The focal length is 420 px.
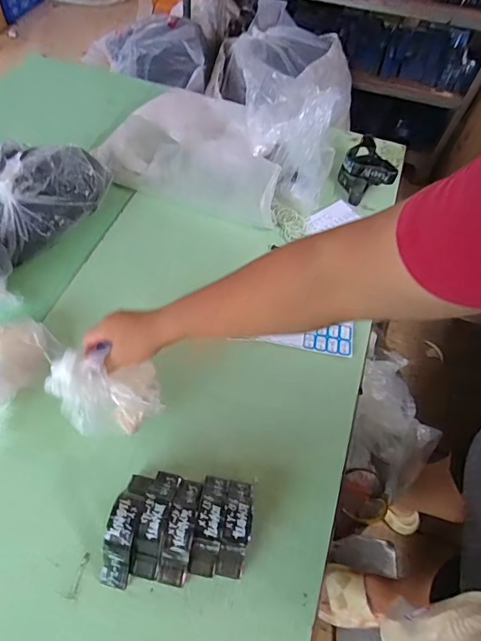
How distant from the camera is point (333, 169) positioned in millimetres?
1023

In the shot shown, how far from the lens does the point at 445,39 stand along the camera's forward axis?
1825 mm

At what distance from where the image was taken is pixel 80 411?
1.665ft

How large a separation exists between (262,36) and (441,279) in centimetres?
167.1

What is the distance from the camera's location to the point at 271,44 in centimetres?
158.3

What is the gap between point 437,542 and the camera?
1.159 meters

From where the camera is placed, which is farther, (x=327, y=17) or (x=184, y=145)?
(x=327, y=17)

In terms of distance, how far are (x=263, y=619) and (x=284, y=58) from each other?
5.653ft

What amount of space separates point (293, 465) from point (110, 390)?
0.303 meters

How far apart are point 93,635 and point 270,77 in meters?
0.917

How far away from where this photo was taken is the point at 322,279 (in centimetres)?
41.3

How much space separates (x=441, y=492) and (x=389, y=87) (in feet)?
5.159

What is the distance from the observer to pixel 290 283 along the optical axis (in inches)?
16.63

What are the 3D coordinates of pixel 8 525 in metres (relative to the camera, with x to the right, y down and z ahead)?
(-0.298, 0.261, 0.526)

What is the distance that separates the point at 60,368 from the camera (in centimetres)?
50.5

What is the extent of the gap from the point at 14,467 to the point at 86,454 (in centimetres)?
9.4

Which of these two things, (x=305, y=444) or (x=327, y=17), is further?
(x=327, y=17)

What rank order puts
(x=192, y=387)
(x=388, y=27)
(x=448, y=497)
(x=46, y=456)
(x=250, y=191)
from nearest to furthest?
(x=46, y=456) → (x=192, y=387) → (x=250, y=191) → (x=448, y=497) → (x=388, y=27)

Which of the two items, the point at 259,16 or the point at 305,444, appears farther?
the point at 259,16

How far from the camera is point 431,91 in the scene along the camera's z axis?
1.739 meters

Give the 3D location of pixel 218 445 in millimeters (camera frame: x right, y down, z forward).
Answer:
(-38, 188, 642)

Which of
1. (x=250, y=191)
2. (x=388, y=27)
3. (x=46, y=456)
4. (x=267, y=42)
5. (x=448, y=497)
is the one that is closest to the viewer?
(x=46, y=456)

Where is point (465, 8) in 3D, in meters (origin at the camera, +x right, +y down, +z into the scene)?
(0.751, -1.057, 1.472)
